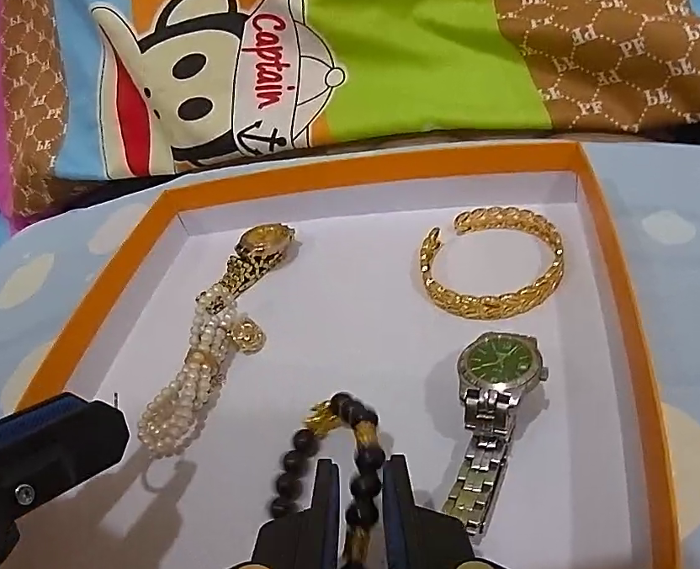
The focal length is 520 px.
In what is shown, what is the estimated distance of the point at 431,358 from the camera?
6.83 inches

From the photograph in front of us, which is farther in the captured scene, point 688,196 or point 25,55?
point 25,55

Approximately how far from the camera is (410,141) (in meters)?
0.35

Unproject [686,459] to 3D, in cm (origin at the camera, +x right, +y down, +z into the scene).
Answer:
(9.6, 4.7, 12.0)

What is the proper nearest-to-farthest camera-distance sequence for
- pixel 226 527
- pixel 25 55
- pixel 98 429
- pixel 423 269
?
pixel 98 429, pixel 226 527, pixel 423 269, pixel 25 55

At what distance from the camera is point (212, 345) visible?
0.19 metres

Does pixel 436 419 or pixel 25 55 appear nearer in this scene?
pixel 436 419

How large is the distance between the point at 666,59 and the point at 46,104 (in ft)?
1.73

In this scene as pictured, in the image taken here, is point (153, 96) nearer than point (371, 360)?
No

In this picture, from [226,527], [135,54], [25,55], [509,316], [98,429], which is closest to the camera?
[98,429]

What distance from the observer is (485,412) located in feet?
0.44

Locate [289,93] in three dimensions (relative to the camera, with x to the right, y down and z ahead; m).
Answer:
(-0.045, -0.143, 0.371)

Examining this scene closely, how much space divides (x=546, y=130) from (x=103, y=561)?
0.34 meters

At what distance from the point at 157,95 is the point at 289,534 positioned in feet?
1.21

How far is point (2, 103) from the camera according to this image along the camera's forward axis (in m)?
0.46

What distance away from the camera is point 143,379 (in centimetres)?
20.1

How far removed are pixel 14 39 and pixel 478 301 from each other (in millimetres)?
569

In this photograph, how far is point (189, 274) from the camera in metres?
0.25

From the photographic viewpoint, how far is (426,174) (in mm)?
227

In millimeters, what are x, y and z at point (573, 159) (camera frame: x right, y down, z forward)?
(94, -55, 205)

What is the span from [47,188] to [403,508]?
0.49 meters

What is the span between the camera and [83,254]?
0.30 meters

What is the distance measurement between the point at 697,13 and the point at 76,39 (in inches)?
19.47
